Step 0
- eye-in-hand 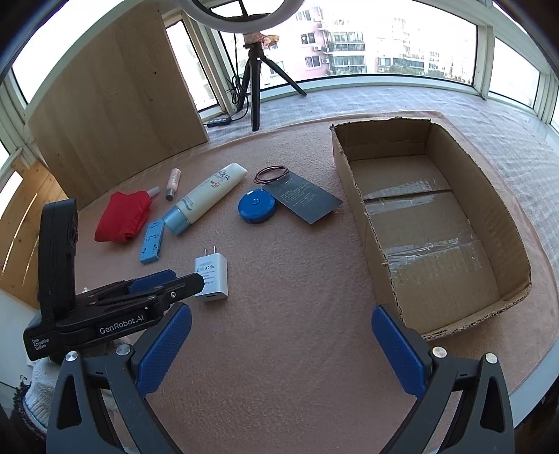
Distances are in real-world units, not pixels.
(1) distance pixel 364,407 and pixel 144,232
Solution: 0.369 metres.
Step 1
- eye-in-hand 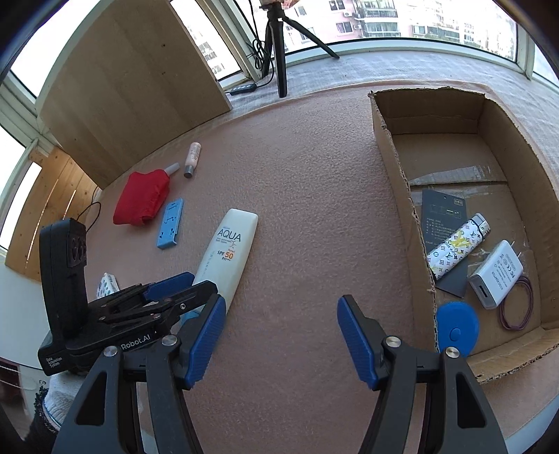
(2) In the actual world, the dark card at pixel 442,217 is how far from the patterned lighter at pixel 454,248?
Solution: 0.036 metres.
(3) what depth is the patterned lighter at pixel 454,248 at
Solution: 0.126 metres.
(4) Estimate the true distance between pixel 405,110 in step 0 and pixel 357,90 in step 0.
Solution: 0.148 metres.
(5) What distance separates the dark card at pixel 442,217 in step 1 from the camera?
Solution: 0.149 metres.
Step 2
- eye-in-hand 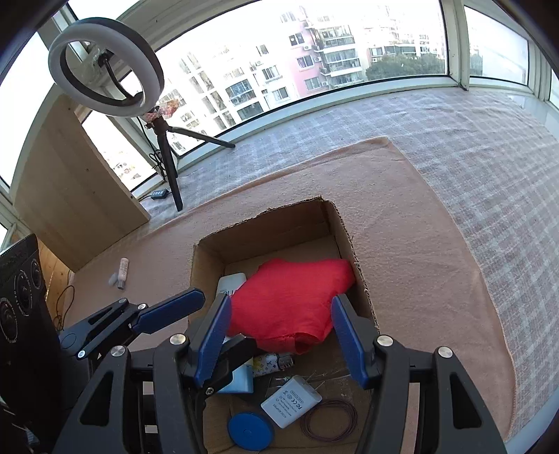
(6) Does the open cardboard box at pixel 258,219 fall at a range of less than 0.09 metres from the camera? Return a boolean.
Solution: False
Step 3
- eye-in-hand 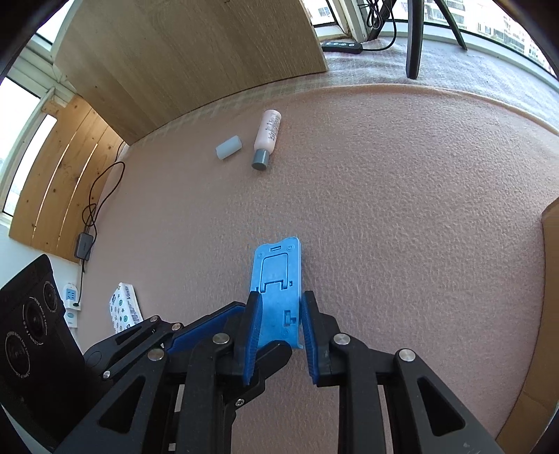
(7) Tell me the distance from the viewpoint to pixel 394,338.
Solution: 0.112 metres.
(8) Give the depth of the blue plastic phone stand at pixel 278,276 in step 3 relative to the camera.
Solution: 0.130 metres.
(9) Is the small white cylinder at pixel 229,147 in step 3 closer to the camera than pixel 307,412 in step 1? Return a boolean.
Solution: False
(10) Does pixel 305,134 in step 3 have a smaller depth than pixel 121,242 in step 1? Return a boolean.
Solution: True
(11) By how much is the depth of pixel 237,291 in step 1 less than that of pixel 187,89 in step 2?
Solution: 0.152 metres.
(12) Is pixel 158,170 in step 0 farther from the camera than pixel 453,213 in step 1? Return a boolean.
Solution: True
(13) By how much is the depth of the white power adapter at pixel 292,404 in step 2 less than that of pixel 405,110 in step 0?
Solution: 0.183 metres.
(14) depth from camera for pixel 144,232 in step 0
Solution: 0.299 metres.
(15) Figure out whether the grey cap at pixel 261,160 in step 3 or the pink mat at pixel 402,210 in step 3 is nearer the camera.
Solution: The pink mat.
